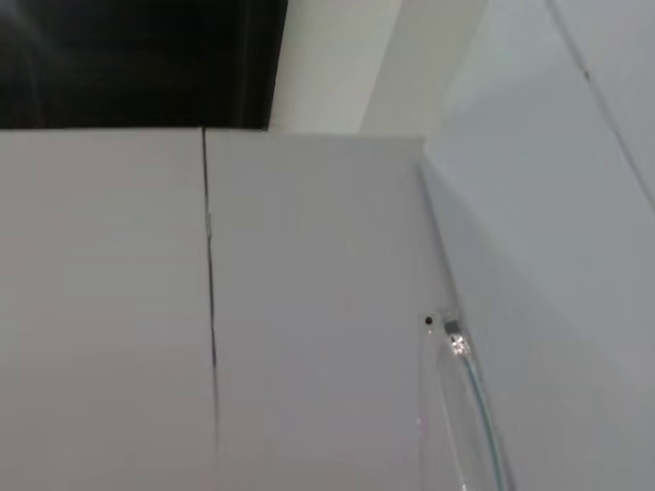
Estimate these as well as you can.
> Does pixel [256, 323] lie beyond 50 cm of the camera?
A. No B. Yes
B.
